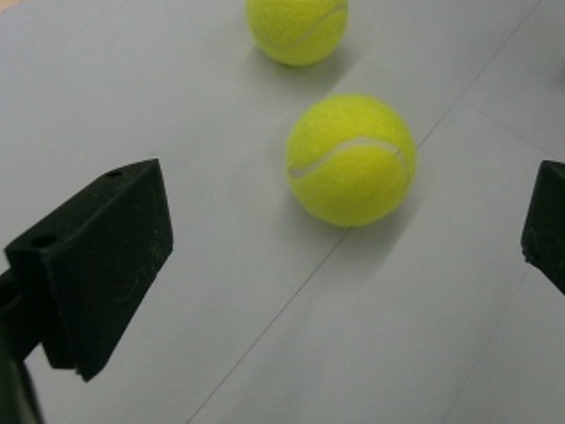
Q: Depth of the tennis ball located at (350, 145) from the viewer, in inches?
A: Estimated at 6.7 inches.
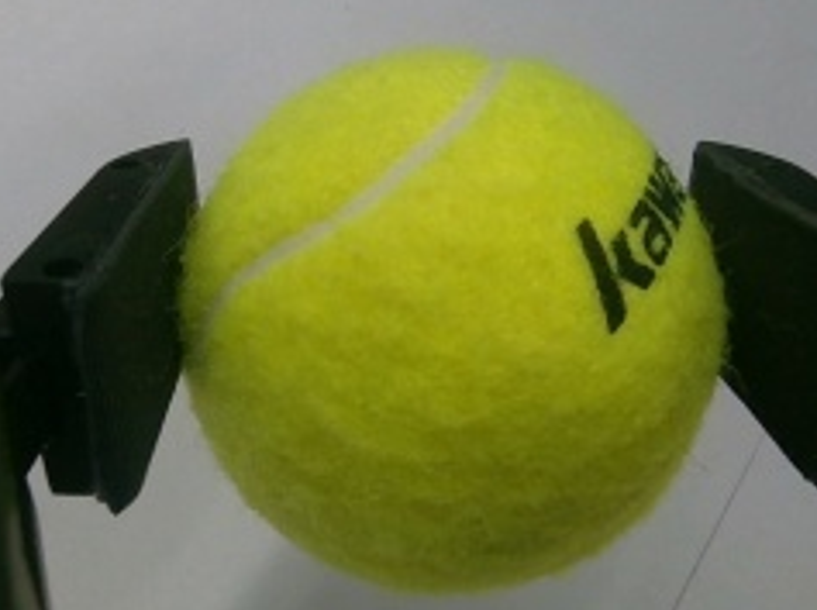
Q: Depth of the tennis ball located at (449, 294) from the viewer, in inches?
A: Estimated at 3.1 inches.
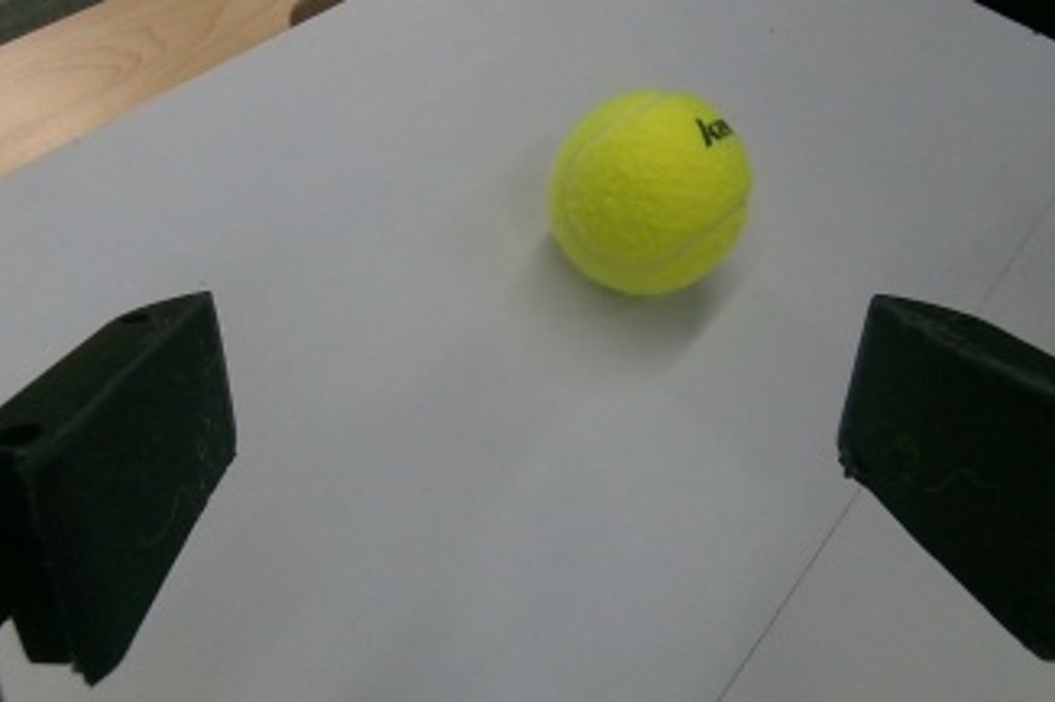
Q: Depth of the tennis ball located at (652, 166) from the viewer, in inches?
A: Estimated at 8.2 inches.
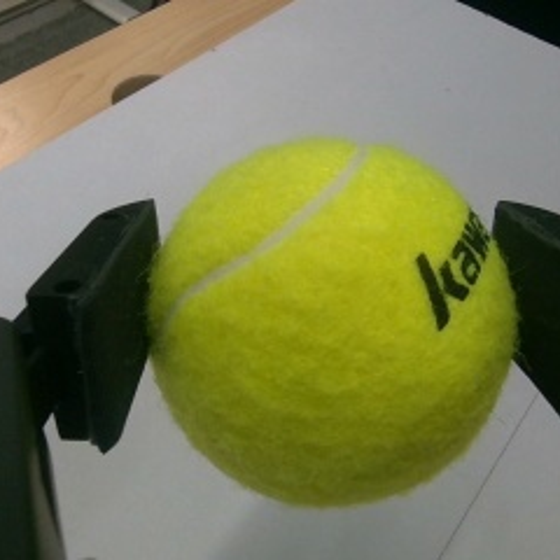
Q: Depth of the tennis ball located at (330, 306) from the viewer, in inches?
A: Estimated at 3.1 inches.
